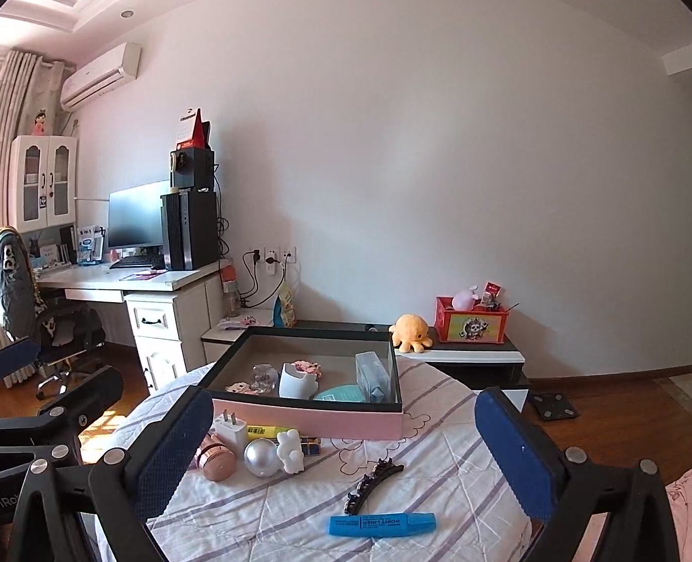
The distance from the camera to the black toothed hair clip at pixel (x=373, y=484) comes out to 0.29m.
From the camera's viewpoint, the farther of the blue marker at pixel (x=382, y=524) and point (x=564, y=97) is point (x=564, y=97).
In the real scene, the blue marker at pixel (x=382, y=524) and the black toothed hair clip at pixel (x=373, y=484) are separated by 0.06m, point to point.
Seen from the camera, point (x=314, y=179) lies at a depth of 1.52m.
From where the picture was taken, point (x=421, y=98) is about 1.38m away.
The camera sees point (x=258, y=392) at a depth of 0.44m.
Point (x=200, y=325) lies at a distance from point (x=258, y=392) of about 1.05m.
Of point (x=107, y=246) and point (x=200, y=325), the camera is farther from point (x=107, y=246).
